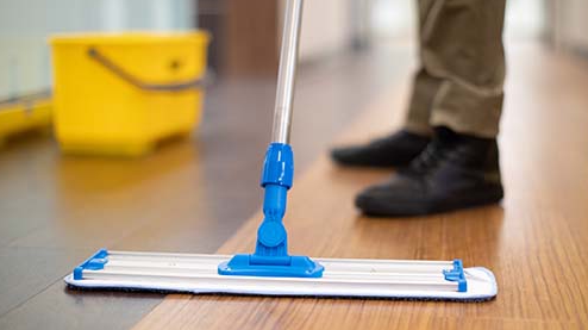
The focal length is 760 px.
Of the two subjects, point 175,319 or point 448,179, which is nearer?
point 175,319

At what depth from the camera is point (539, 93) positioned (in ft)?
9.75

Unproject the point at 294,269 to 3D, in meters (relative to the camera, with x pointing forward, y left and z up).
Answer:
(0.84, 0.00, -0.12)

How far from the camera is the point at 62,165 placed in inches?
64.9

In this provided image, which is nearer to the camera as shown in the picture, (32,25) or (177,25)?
(32,25)

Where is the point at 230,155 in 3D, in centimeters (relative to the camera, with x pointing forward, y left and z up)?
(175, 15, 2)

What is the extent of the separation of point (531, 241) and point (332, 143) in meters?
0.91

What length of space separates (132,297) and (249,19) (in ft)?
10.4

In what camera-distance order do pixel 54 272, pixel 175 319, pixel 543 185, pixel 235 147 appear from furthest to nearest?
pixel 235 147, pixel 543 185, pixel 54 272, pixel 175 319

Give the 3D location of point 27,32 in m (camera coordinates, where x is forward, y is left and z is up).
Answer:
(2.04, 0.72, 0.36)

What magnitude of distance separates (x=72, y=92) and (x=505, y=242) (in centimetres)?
111

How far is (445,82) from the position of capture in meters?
1.24

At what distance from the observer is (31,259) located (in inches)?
38.9

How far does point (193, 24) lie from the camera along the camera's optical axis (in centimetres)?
324

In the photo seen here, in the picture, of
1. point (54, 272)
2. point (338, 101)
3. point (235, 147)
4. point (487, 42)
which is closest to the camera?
point (54, 272)

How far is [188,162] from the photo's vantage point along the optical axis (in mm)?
1676

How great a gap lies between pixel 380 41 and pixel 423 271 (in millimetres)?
7525

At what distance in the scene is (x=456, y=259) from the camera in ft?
3.09

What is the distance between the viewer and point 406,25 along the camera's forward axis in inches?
349

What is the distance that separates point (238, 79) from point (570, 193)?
8.21 feet

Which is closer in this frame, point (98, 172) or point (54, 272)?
point (54, 272)

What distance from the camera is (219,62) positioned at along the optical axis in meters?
3.94

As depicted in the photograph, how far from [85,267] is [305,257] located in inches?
9.9
